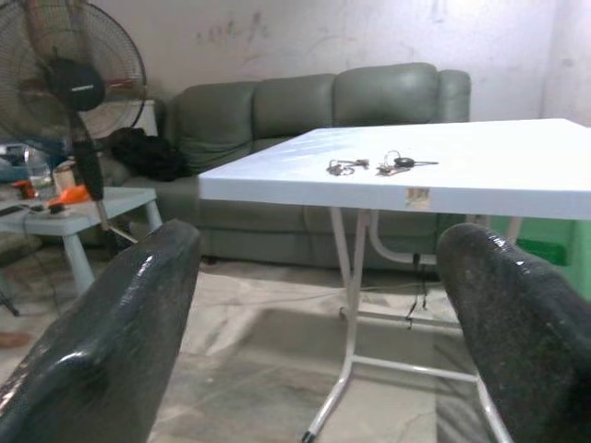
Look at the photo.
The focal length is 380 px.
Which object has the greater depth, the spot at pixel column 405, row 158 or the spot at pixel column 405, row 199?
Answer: The spot at pixel column 405, row 158
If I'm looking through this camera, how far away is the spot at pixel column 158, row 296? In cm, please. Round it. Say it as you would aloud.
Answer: Seven centimetres
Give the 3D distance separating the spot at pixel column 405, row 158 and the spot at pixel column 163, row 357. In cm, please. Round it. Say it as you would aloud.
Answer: Sixty-three centimetres
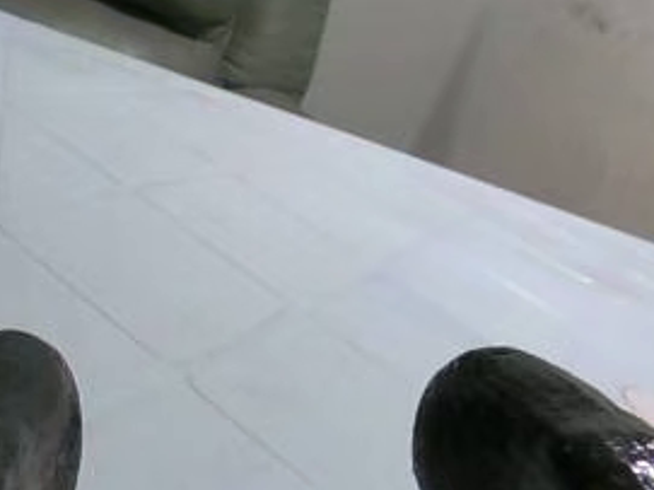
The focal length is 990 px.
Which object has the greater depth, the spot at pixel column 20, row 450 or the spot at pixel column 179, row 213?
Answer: The spot at pixel column 179, row 213
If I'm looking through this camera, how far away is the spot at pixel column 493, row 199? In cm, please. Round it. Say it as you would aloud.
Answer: Eighty-one centimetres
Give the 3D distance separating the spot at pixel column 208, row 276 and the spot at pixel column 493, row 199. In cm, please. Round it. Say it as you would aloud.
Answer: Forty-three centimetres
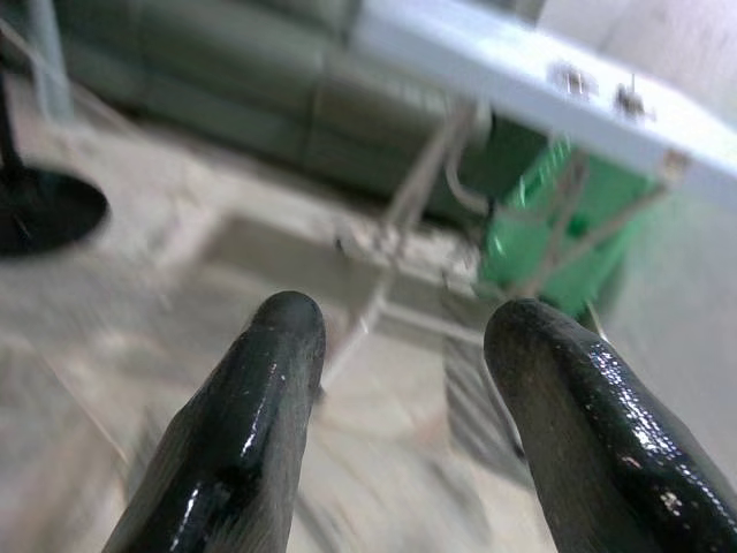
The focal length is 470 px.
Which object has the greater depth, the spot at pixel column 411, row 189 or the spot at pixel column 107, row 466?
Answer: The spot at pixel column 411, row 189
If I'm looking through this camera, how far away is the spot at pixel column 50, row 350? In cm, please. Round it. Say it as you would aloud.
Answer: Eighty-four centimetres
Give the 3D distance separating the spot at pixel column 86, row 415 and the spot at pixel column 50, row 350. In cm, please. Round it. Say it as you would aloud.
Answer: Fifteen centimetres
